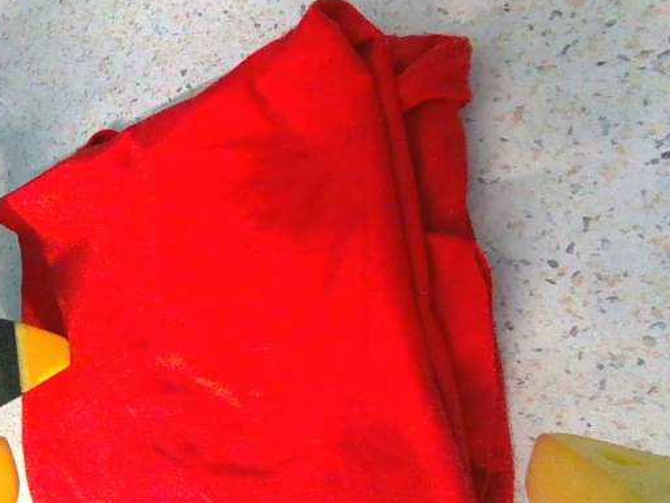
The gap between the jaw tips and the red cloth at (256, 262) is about 12.0 centimetres.
